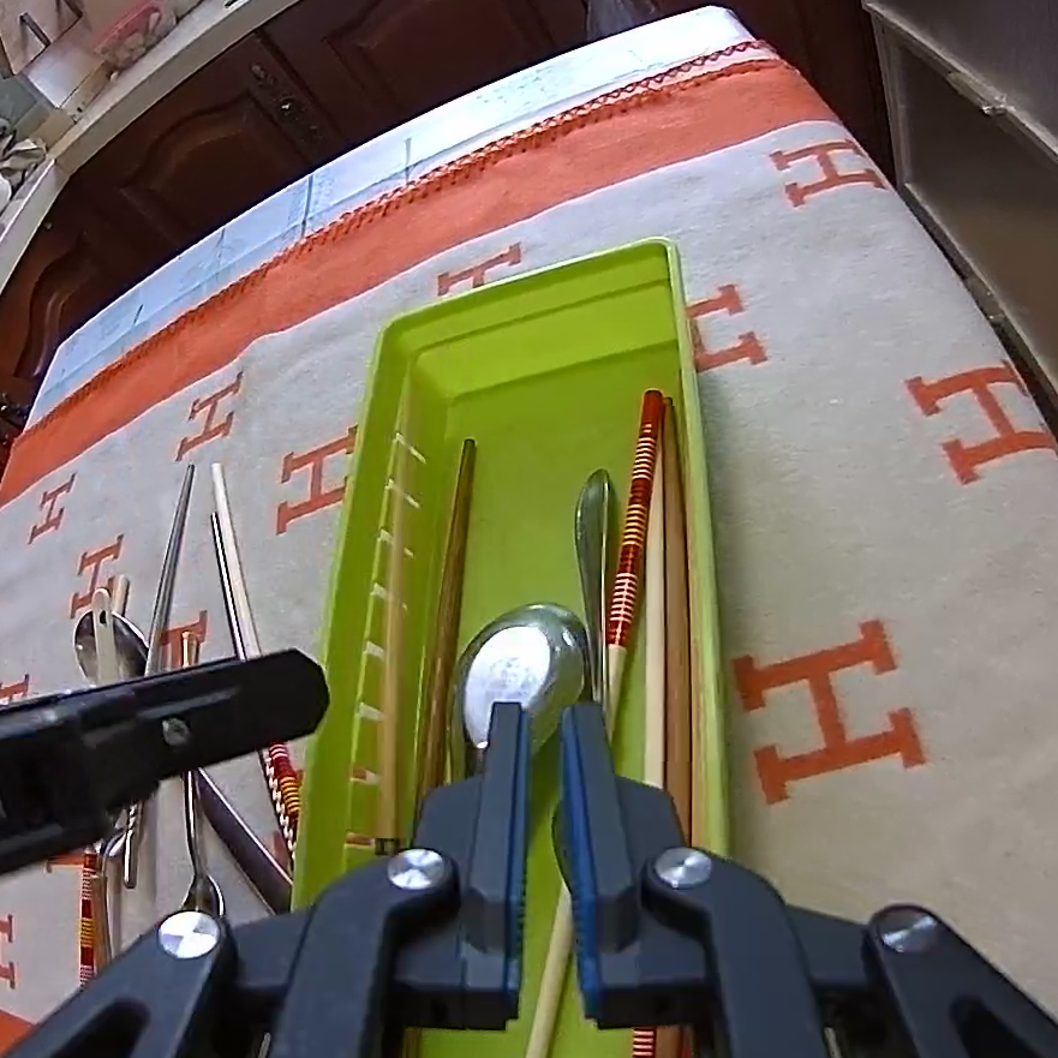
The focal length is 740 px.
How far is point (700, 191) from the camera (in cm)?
31.1
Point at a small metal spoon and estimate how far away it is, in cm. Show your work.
Position in the image: (535, 656)
Edges: (453, 708), (588, 648)
Apparent span = sqrt((588 - 453)^2 + (708 - 648)^2) = 148 px
Real span: about 4.6 cm
Depth = focal length * real span / apparent span = 740 * 4.6 / 148 = 23.0 cm
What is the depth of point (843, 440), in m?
0.23
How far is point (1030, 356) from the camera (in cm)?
74.2
